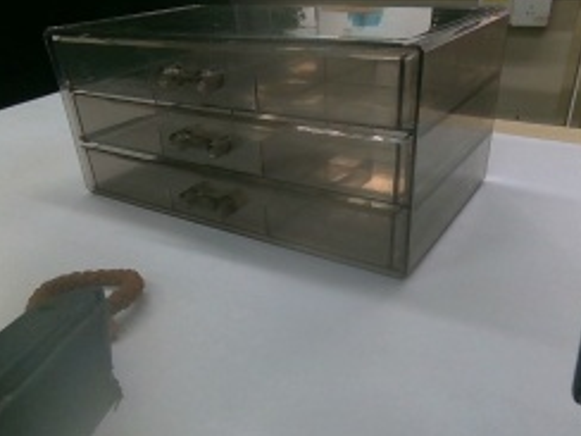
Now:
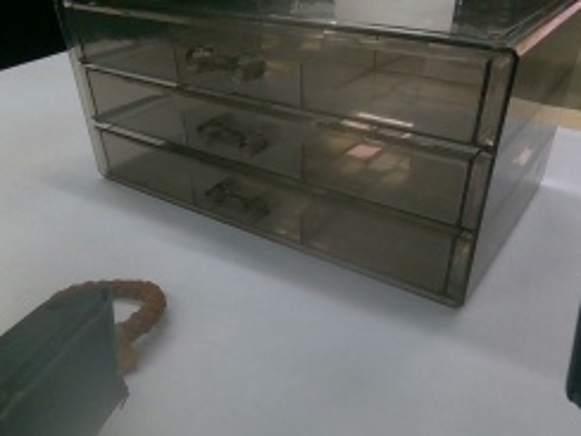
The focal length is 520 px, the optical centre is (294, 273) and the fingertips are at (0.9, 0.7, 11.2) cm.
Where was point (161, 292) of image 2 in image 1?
[140, 277]
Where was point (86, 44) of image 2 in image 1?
[73, 72]
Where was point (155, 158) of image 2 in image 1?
[138, 170]
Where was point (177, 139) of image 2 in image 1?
[155, 150]
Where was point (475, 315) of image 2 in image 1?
[419, 284]
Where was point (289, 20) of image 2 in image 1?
[242, 37]
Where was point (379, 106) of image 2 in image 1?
[324, 104]
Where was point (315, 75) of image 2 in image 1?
[269, 81]
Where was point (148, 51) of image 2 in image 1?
[129, 74]
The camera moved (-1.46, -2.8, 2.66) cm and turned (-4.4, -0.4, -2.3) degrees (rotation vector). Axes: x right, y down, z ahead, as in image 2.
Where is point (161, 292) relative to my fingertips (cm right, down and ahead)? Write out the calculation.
In image 1: (140, 277)
Lens distortion: small
Corrected for the turn = (140, 277) rotated by (4.4, 0.4, 2.3) degrees = (144, 231)
Parallax in y = 231 - 292 = -61 px
Pixels from centre = 231 - 273 = -42 px
Depth = (focal length * move down - pixels from centre * move ahead) / parallax = (520 * (-2.8) - (-42) * 2.66) / (-61) = (-1456 - (-111.72)) / (-61) = -1344.28 / (-61) = 22.0 cm
Right of the camera = (x - centre x) * depth / focal length = (161 - 294) * 22.0 / 520 = -5.6 cm
Down from the camera = (y - centre y) * depth / focal length = (292 - 273) * 22.0 / 520 = 0.8 cm
From the fingertips = (right, down, depth) - fingertips = (-5.6, 0.8, 22.0) - (0.9, 0.7, 11.2) = (-6.5, 0.1, 10.8) cm
Is that point where the fingertips would close? no
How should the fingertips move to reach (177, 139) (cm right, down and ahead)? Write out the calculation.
In image 1: (155, 150)
Lens distortion: small
Corrected for the turn = (155, 150) rotated by (4.4, 0.4, 2.3) degrees = (162, 102)
Parallax in y = 102 - 139 = -37 px
Pixels from centre = 102 - 273 = -171 px
Depth = (focal length * move down - pixels from centre * move ahead) / parallax = (520 * (-2.8) - (-171) * 2.66) / (-37) = (-1456 - (-454.86)) / (-37) = -1001.14 / (-37) = 27.1 cm
Right of the camera = (x - centre x) * depth / focal length = (177 - 294) * 27.1 / 520 = -6.1 cm
Down from the camera = (y - centre y) * depth / focal length = (139 - 273) * 27.1 / 520 = -7.0 cm
From the fingertips = (right, down, depth) - fingertips = (-6.1, -7.0, 27.1) - (0.9, 0.7, 11.2) = (-7.0, -7.7, 15.9) cm
Is that point where the fingertips would close? no
